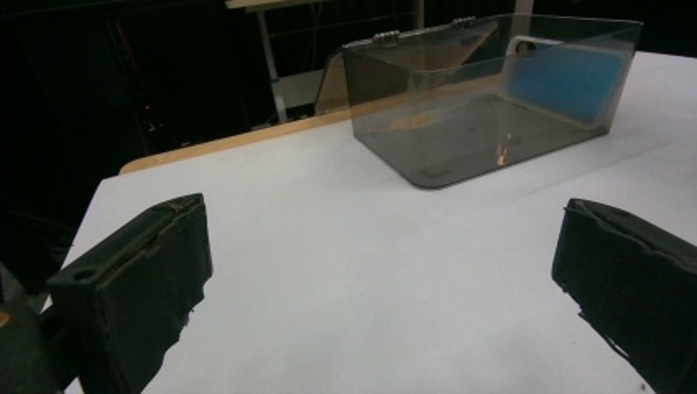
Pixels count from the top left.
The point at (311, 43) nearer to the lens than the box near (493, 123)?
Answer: no
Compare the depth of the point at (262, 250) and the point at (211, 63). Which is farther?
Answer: the point at (211, 63)
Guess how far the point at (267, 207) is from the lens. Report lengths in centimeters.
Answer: 30.7 centimetres
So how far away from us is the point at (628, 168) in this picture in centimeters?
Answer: 29.7 centimetres
